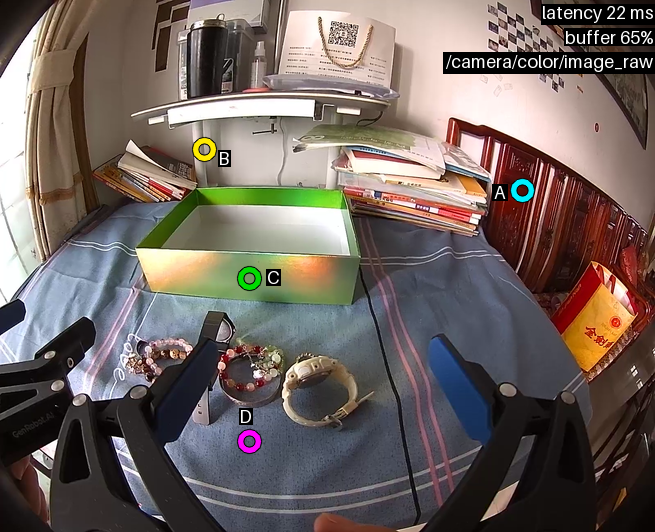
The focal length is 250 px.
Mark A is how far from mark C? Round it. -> 35 inches
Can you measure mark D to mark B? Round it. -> 27 inches
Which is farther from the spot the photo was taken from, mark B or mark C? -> mark B
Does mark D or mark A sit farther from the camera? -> mark A
